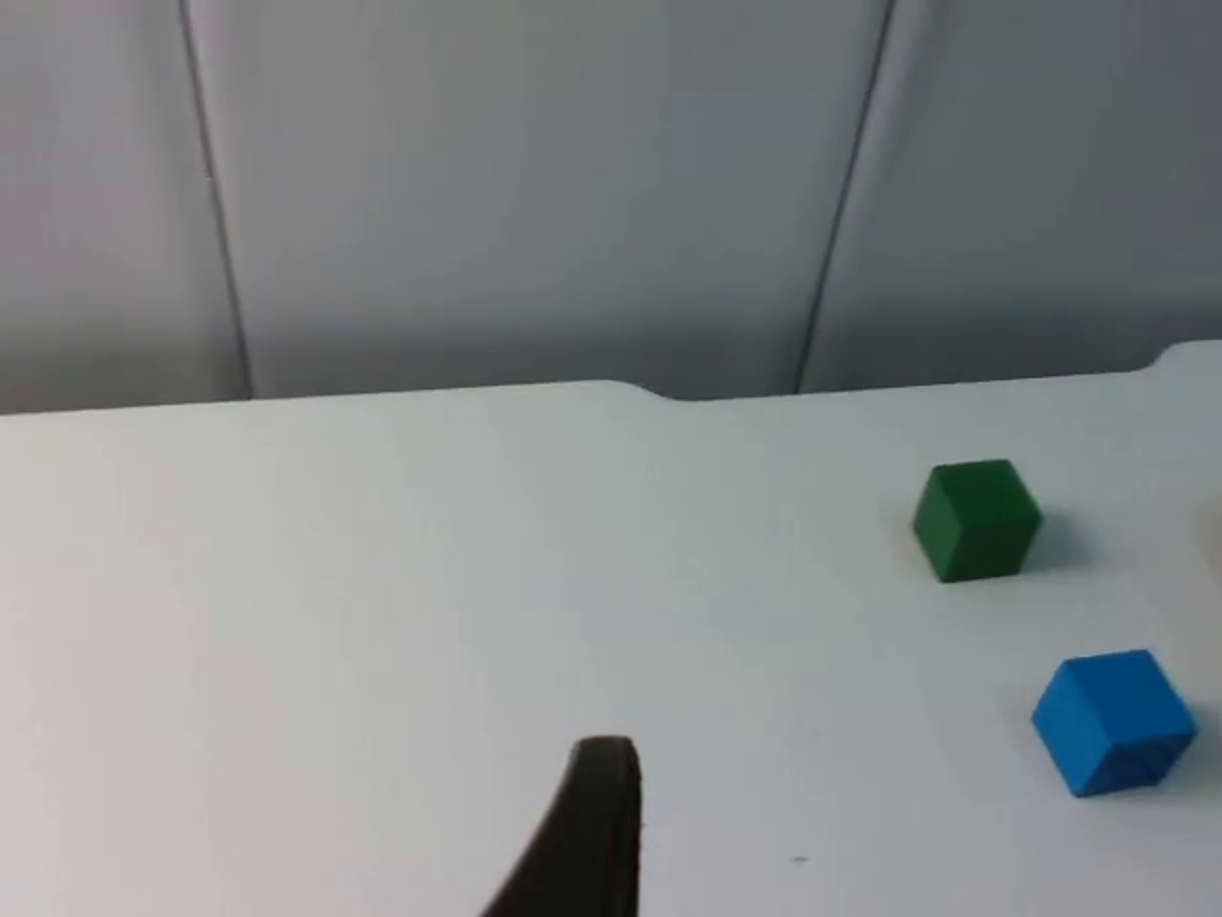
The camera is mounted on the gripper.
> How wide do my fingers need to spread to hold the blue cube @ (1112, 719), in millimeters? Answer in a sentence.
To fit around the blue cube @ (1112, 719), the fingers should spread 67 millimeters.
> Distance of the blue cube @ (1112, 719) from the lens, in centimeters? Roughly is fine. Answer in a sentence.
Along the camera's viewing axis, the blue cube @ (1112, 719) is 57 centimeters out.
